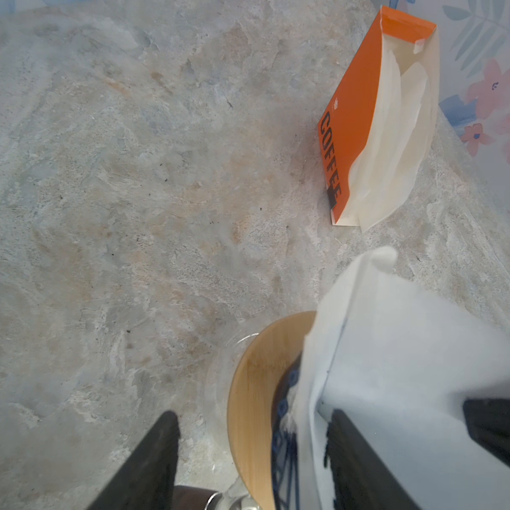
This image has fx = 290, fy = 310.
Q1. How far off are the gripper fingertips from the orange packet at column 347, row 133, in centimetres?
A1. 27 centimeters

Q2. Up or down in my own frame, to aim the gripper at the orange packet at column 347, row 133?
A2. up

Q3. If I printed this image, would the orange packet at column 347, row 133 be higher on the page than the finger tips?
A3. yes

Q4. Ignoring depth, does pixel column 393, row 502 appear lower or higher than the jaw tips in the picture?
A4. lower

